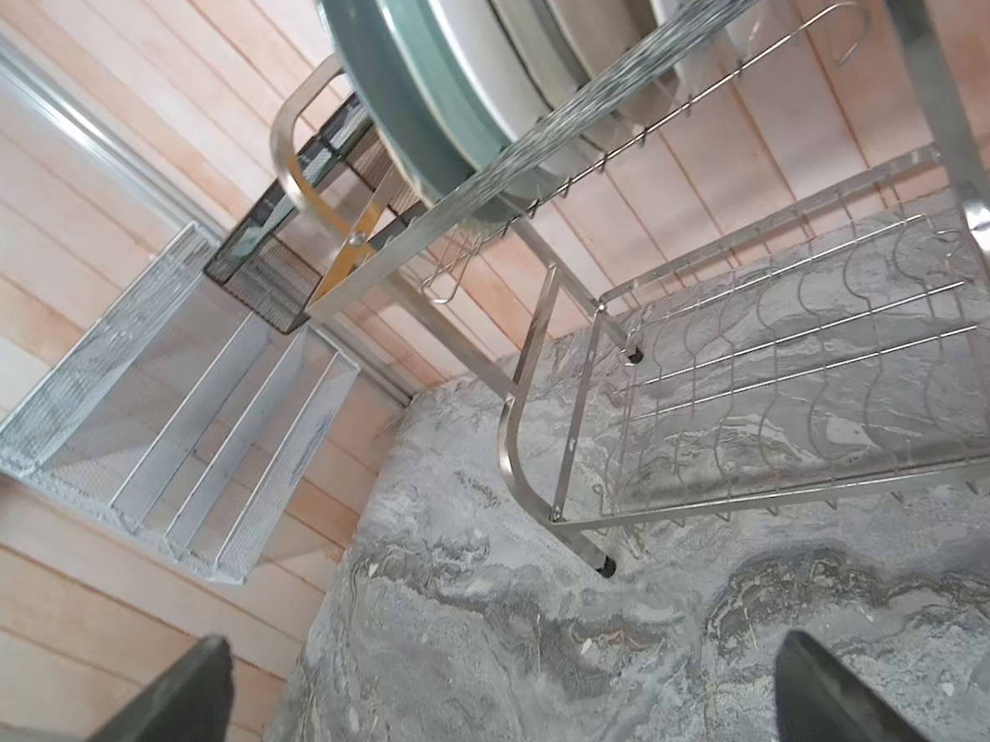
Q: left or right for the dish rack at (x=779, y=392)
Reply in plain English.
A: Aligning the TCP with the dish rack at (x=779, y=392) requires a shift to the right.
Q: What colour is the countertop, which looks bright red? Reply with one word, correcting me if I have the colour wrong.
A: Grey
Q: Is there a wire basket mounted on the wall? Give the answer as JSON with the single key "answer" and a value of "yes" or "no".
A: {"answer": "yes"}
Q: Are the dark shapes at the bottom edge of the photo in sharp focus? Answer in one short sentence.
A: No, the dark shapes at the bottom edge are blurry.
